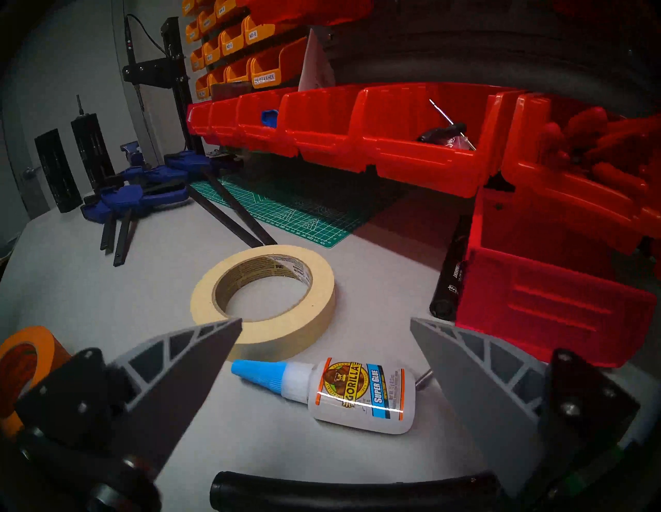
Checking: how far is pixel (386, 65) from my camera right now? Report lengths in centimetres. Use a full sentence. The distance from the camera to pixel (386, 65) is 32.5 cm.
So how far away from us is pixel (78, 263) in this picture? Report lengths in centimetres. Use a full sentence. The range from the camera to pixel (78, 263) is 29.4 cm.
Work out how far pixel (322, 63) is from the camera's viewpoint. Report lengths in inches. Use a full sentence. Seen from the camera, pixel (322, 63) lies at a depth of 11.9 in.
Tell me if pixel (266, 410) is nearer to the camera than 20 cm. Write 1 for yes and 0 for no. 1
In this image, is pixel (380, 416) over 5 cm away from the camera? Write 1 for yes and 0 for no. 1
